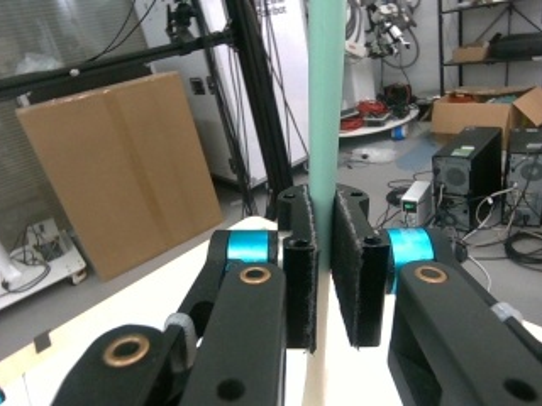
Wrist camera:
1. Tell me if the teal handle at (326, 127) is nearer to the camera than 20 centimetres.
Yes
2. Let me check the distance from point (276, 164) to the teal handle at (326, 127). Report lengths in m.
Roughly 1.463 metres.
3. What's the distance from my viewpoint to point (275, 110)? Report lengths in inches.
That's 57.4 inches.
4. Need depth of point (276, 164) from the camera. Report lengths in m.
The depth is 1.541 metres.
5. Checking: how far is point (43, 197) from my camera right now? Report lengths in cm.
229.4 centimetres, roughly.
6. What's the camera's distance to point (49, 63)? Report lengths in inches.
It's 88.1 inches away.
